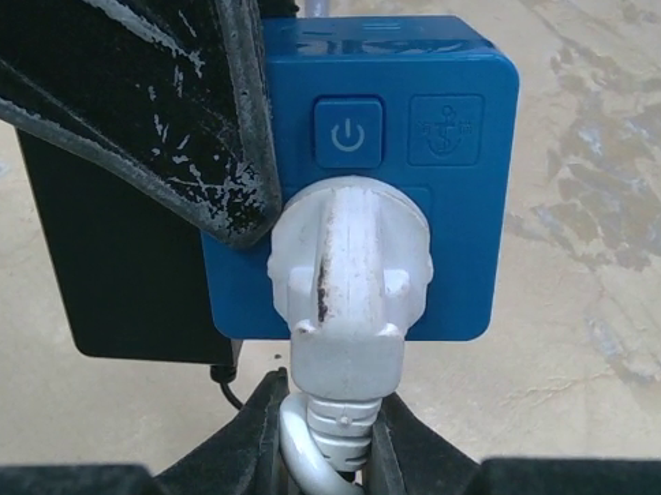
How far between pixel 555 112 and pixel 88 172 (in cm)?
31.5

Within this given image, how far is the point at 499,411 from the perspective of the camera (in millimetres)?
275

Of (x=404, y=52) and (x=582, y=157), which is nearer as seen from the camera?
(x=404, y=52)

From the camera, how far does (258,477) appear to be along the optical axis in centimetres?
7.9

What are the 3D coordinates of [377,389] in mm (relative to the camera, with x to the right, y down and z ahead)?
(8, 24, 101)

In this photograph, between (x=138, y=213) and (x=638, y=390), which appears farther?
(x=638, y=390)

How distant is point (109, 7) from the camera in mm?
85

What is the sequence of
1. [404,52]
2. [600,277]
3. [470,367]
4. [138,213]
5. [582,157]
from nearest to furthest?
[404,52]
[138,213]
[470,367]
[600,277]
[582,157]

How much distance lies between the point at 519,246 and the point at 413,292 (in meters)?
0.230

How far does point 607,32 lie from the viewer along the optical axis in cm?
41.4

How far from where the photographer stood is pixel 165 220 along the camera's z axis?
0.438 feet

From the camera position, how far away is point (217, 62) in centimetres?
9.1

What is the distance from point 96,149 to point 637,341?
0.290 metres

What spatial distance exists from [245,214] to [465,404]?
0.203 meters

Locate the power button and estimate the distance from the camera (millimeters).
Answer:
(348, 134), 104 millimeters

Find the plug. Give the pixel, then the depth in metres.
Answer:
(351, 278), 0.097 metres

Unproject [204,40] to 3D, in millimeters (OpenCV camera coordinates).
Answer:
(-19, -31, 89)

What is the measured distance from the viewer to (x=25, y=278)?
0.926 feet

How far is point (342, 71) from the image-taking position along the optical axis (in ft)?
0.330
